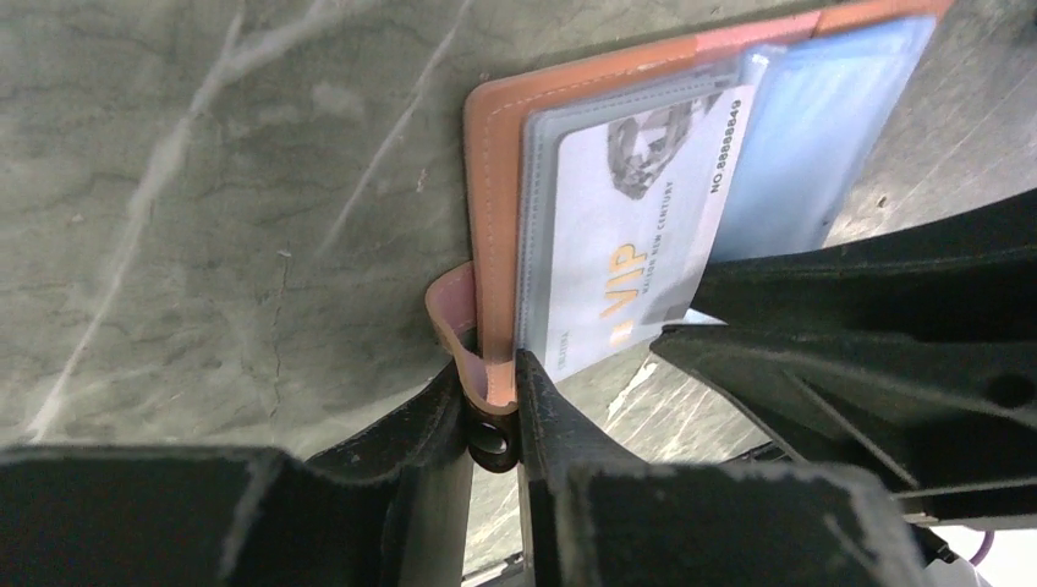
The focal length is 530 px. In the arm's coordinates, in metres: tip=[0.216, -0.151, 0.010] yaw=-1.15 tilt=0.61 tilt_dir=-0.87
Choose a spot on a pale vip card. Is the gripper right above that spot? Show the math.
Pale vip card: at (646, 165)
Where the gripper would land: (495, 358)
Error right in the image ≈ 0.037 m
Error up in the image ≈ 0.054 m
Image right, in the arm's axes = (cos(yaw), sin(yaw)) = (cos(-1.15), sin(-1.15)) = (0.408, -0.913)
Image up, in the arm's axes = (-sin(yaw), cos(yaw)) = (0.913, 0.408)
Move = error right * image right + error up * image up = 0.037 * (0.408, -0.913) + 0.054 * (0.913, 0.408) = (0.064, -0.012) m
New position = tip + move = (0.216, -0.151) + (0.064, -0.012) = (0.280, -0.163) m
Distance to move = sqrt(0.064^2 + (-0.012)^2) = 0.065 m
Lined up (within 0.02 m)? 0.065 >= 0.02, so no
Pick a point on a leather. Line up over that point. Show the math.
Leather: at (470, 299)
Where the gripper would land: (495, 358)
Error right in the image ≈ -0.006 m
Error up in the image ≈ 0.026 m
Image right, in the arm's axes = (cos(yaw), sin(yaw)) = (cos(-1.15), sin(-1.15)) = (0.408, -0.913)
Image up, in the arm's axes = (-sin(yaw), cos(yaw)) = (0.913, 0.408)
Move = error right * image right + error up * image up = -0.006 * (0.408, -0.913) + 0.026 * (0.913, 0.408) = (0.021, 0.016) m
New position = tip + move = (0.216, -0.151) + (0.021, 0.016) = (0.237, -0.135) m
Distance to move = sqrt(0.021^2 + 0.016^2) = 0.026 m
Lined up before moving (within 0.02 m)? 0.026 >= 0.02, so no
